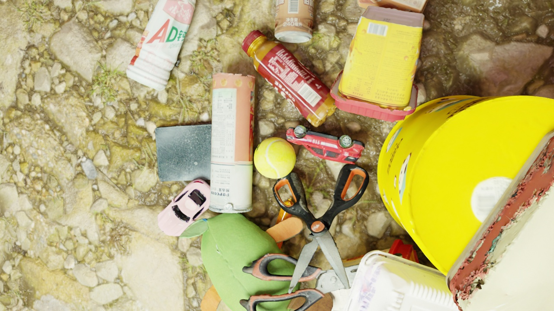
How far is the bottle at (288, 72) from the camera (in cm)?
61.1
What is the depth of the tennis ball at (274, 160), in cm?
61.9
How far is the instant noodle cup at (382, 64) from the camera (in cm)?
53.5
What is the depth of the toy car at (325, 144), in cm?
60.6
